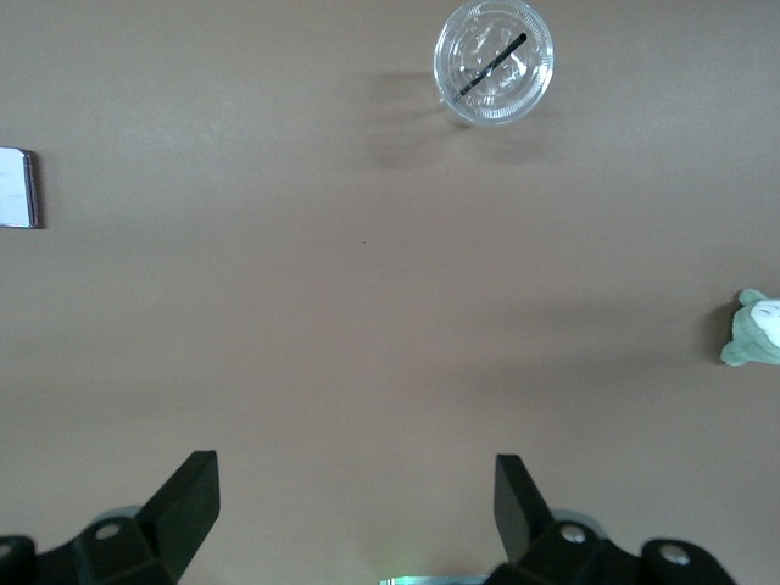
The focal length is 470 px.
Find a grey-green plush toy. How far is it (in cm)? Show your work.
Position in the image: (757, 322)
Edge pixels: (750, 289), (750, 360)
Size in the image = 360 - 289 = 71 px
Real size ≈ 8.6 cm
Distance = focal length · real size / size in the image = 470 · 8.6 / 71 = 56.9 cm
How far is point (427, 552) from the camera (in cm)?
64.0
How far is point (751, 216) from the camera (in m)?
0.55
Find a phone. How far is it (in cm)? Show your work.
Position in the image: (17, 182)
Edge pixels: (19, 149), (19, 227)
Size in the image = 227 - 149 = 78 px
Real size ≈ 8.5 cm
Distance = focal length · real size / size in the image = 470 · 8.5 / 78 = 51.2 cm
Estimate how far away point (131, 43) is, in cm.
50.4
